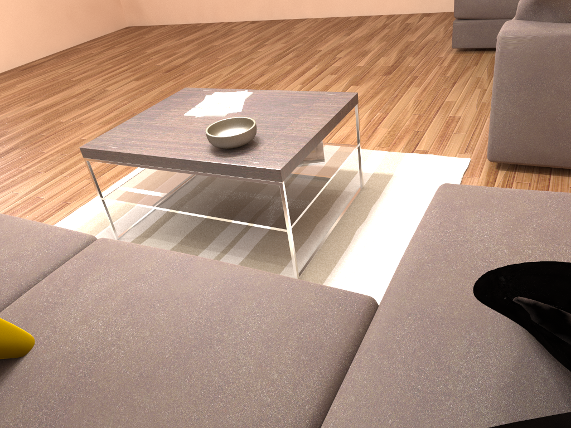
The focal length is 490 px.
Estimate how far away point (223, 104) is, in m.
2.655
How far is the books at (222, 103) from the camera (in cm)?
264.7
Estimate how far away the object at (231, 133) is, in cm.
214.3
